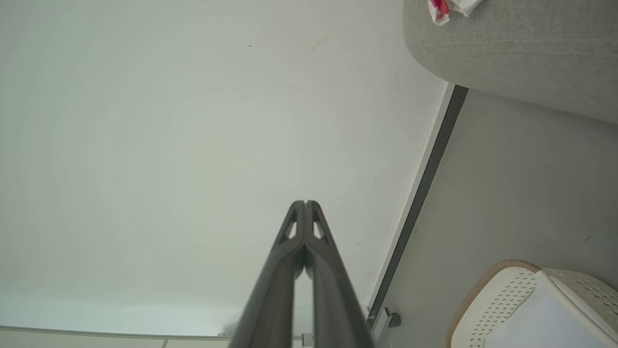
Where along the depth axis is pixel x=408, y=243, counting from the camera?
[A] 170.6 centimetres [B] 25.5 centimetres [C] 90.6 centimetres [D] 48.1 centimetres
[C]
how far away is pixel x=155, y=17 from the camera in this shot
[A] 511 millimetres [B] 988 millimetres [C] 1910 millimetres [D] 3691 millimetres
[A]
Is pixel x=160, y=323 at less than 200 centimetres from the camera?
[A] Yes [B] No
[A]
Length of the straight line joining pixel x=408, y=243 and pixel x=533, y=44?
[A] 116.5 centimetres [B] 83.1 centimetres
[B]
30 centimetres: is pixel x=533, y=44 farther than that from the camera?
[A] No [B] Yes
[A]
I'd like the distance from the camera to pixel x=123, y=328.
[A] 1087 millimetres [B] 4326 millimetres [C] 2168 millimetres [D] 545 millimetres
[A]
